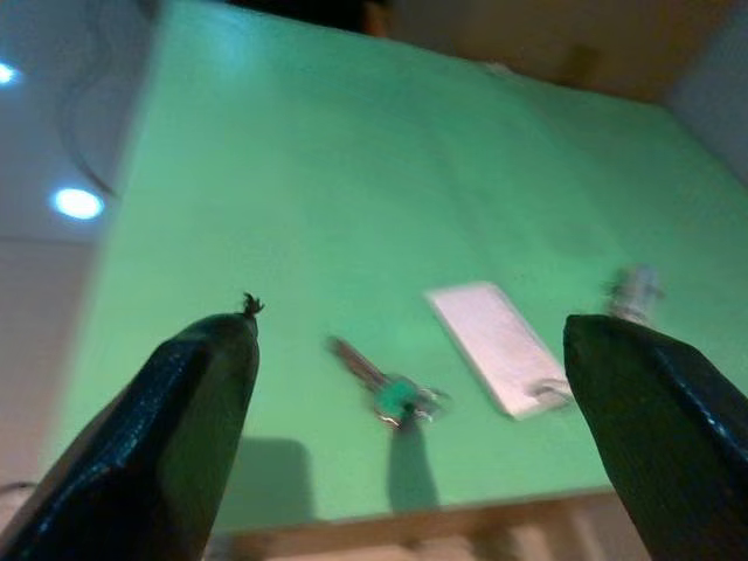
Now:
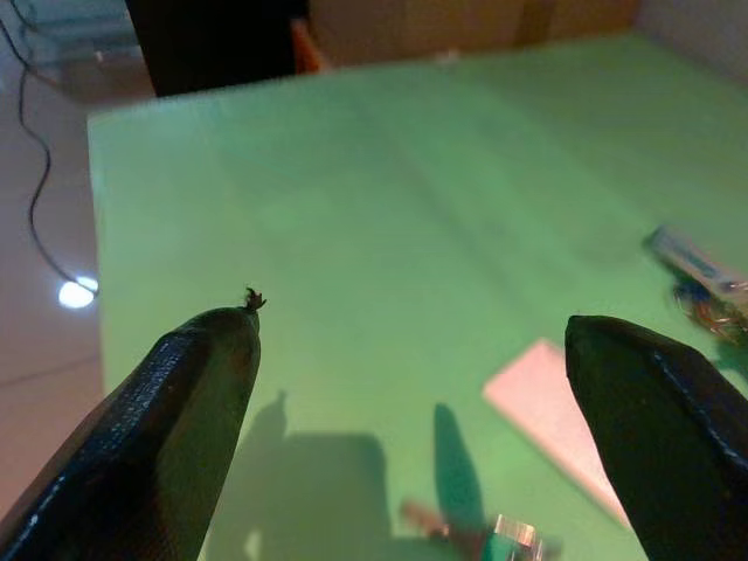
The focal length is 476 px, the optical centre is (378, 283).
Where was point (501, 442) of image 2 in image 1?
[427, 329]
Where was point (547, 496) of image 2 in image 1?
[449, 374]
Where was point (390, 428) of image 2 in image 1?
[341, 288]
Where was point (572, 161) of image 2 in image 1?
[567, 177]
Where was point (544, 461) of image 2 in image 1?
[456, 352]
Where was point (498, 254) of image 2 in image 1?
[478, 213]
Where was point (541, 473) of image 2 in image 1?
[450, 359]
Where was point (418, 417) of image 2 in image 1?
[367, 290]
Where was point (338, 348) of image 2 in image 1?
[320, 224]
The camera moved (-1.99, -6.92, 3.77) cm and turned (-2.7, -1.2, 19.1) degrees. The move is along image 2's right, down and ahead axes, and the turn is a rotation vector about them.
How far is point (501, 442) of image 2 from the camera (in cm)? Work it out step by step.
Match in image 1: (427, 329)
Lens distortion: small
With the camera's turn undone = (427, 329) rotated by (2.7, 1.2, -19.1) degrees = (445, 287)
Disparity in y = 287 − 442 = -155 px
Pixels from centre = 287 − 283 = 4 px
Depth = (focal length × move down − pixels from centre × move ahead) / disparity = (476 × (-6.92) − 4 × 3.77) / (-155) = (-3293.92 − 15.08) / (-155) = -3309 / (-155) = 21.3 cm
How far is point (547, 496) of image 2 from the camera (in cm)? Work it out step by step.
Match in image 1: (449, 374)
Lens distortion: small
With the camera's turn undone = (449, 374) rotated by (2.7, 1.2, -19.1) degrees = (481, 322)
Disparity in y = 322 − 496 = -174 px
Pixels from centre = 322 − 283 = 39 px
Depth = (focal length × move down − pixels from centre × move ahead) / disparity = (476 × (-6.92) − 39 × 3.77) / (-174) = (-3293.92 − 147.03) / (-174) = -3440.95 / (-174) = 19.8 cm
